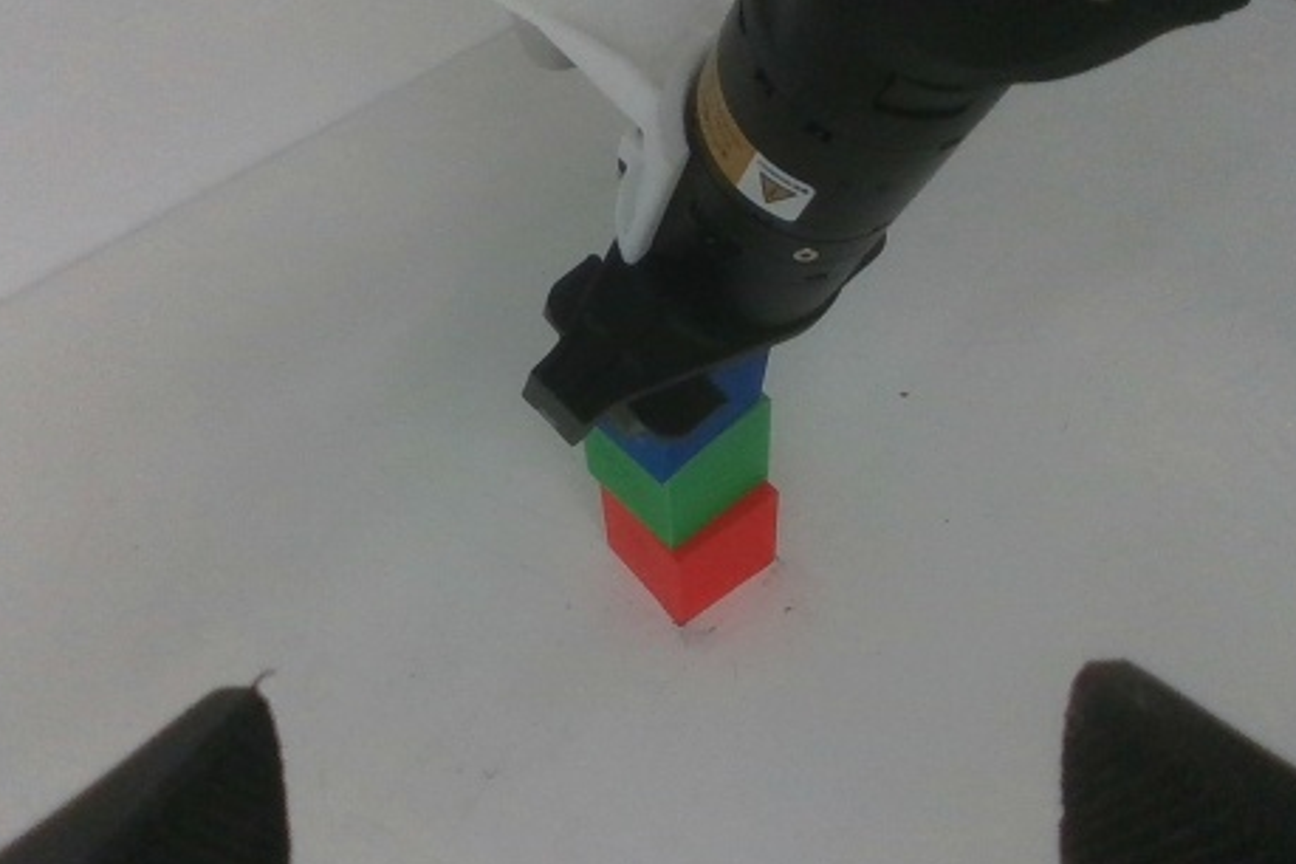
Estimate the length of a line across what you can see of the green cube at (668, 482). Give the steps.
Real size ≈ 5.7 cm
Opposite edges: (613, 493), (766, 464)
Size in pixels = √((766 − 613)² + (493 − 464)²) = 156 px
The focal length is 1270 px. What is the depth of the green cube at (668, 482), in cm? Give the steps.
Depth = focal length × real size / size in pixels = 1270 × 5.7 / 156 = 46.4 cm
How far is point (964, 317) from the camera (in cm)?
58.1
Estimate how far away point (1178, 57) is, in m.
0.666
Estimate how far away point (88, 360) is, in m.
0.618
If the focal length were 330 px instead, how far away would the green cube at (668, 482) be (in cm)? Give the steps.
Depth = focal length × real size / size in pixels = 330 × 5.7 / 156 = 12.1 cm
